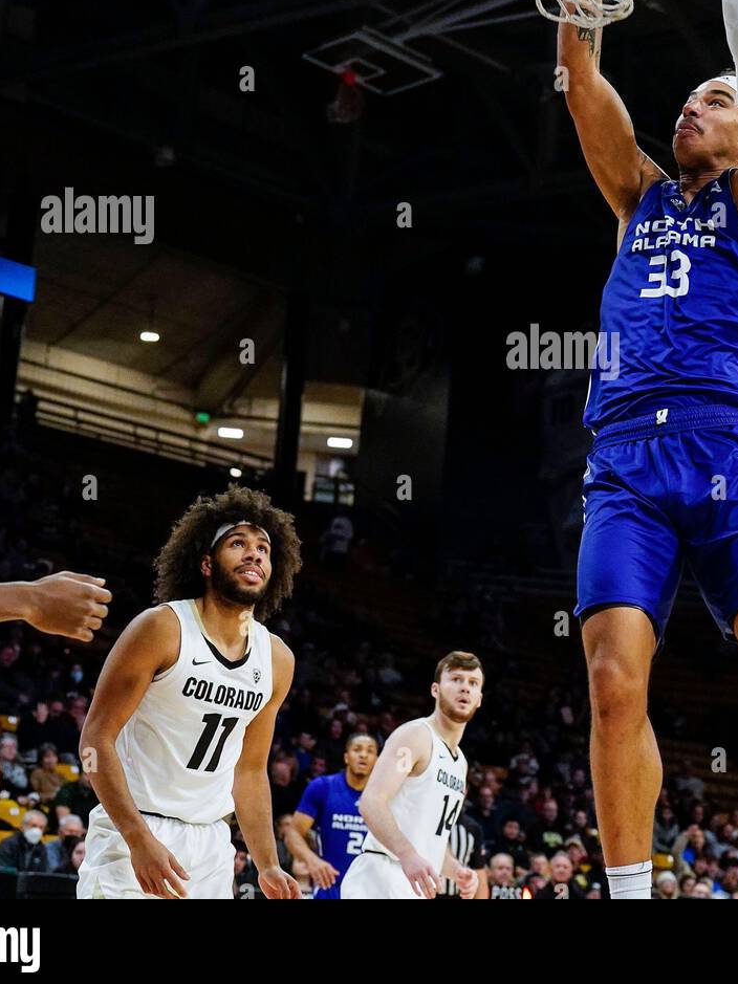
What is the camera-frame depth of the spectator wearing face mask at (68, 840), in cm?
970.3
